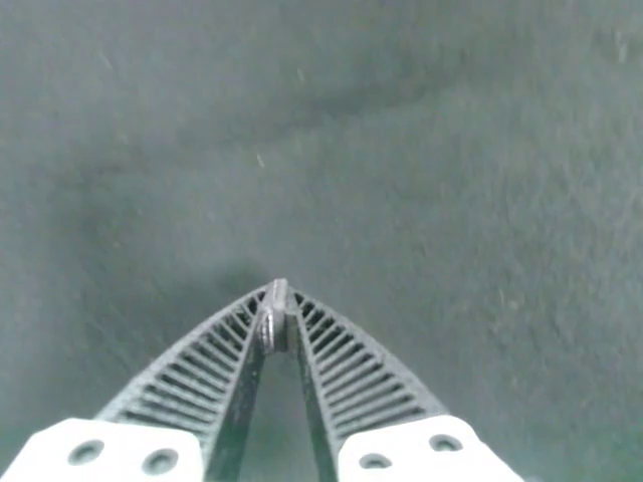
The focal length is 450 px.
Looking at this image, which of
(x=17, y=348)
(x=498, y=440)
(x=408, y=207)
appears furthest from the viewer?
(x=17, y=348)

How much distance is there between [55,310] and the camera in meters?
0.170

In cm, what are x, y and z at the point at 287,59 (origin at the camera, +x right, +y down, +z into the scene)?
(-1.3, -6.9, 17.3)

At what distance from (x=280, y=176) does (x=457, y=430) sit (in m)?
0.107

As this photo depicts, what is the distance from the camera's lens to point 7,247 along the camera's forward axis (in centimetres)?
18.2

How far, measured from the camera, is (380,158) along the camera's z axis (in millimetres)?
154

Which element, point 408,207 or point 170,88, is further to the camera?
point 170,88

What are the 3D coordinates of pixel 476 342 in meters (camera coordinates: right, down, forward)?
(0.045, 0.030, 0.132)

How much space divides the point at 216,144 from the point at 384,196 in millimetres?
67

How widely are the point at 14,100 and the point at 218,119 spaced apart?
10.3cm

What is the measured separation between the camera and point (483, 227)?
0.140 meters

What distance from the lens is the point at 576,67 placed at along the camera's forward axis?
0.146m

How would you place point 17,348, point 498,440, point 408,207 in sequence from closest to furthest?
point 498,440, point 408,207, point 17,348

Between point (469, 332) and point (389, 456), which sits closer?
point (389, 456)

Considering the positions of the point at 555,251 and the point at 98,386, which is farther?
the point at 98,386

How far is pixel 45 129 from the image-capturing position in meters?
0.193

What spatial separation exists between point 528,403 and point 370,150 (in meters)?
0.091

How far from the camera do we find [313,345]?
106 millimetres

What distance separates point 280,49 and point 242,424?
0.447 ft

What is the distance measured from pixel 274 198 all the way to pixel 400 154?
0.046m

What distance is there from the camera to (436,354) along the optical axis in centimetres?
13.4

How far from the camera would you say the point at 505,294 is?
134mm

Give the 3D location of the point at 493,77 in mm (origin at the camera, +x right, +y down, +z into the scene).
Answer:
(57, -54, 151)
